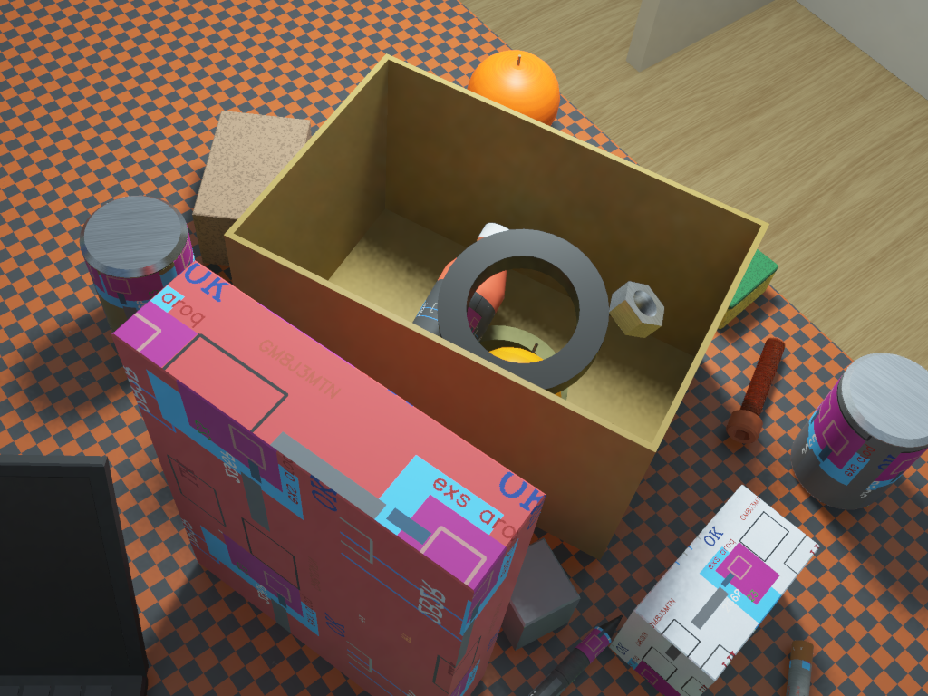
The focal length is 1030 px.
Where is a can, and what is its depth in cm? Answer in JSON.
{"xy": [864, 432], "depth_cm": 69.0}
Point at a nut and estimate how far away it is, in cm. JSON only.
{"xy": [636, 310], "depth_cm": 67.7}
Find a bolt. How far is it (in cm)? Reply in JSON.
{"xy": [756, 394], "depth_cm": 80.0}
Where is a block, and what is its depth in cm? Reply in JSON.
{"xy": [538, 597], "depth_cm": 66.3}
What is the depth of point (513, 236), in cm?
70.5
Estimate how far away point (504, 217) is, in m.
0.821
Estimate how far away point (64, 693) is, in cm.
64.7
